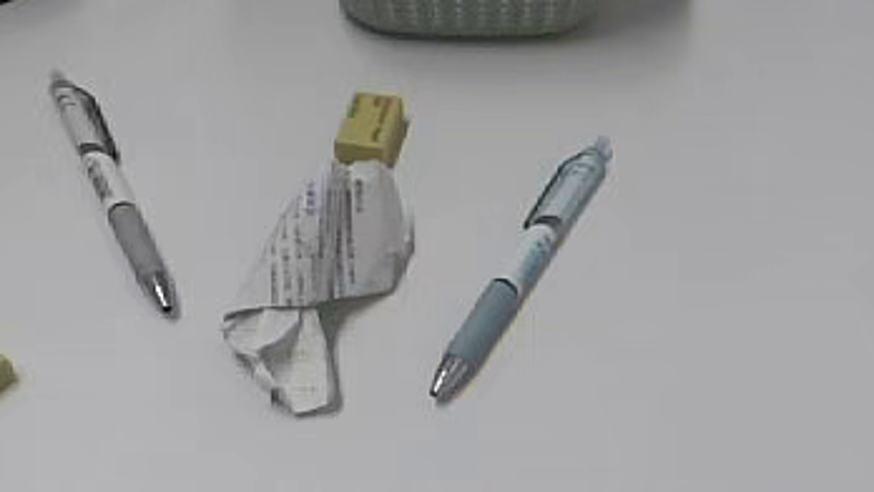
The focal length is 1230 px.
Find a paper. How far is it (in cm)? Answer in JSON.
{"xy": [342, 239], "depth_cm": 43.1}
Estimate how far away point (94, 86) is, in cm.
51.5
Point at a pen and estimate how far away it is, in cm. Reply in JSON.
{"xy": [576, 181], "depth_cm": 47.6}
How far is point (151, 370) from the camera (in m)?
0.424
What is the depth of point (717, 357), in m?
0.432
